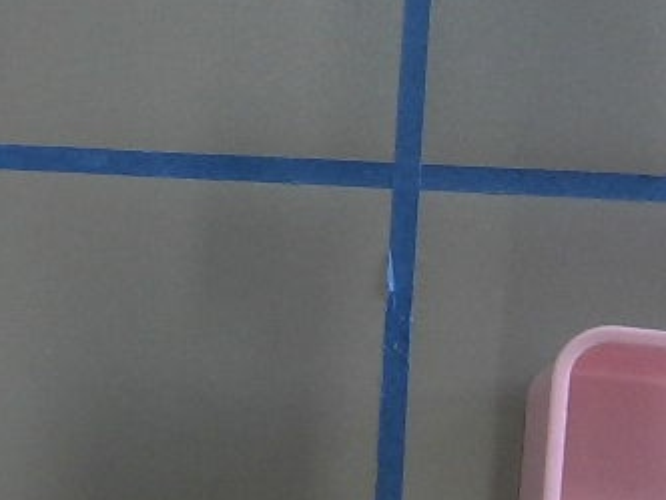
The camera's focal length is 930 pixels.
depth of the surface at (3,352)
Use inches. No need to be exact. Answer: 14 in
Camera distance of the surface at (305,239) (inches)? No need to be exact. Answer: 14 in
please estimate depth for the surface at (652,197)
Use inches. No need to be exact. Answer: 14 in
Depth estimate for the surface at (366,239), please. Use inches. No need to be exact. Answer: 14 in
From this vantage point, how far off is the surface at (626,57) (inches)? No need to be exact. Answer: 14 in
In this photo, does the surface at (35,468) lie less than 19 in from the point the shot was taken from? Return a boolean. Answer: true
